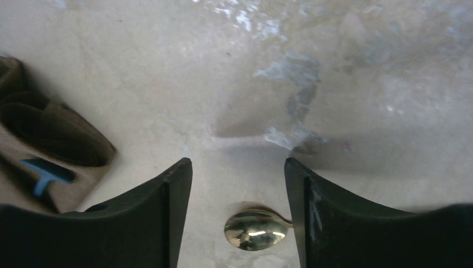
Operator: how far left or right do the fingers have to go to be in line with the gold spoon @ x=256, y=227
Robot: That's 13 mm right.
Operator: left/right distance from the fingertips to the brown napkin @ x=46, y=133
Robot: About 159 mm left.
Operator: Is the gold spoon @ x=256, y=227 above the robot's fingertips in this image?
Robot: No.
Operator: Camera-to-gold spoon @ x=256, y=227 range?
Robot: I'd estimate 176 mm.
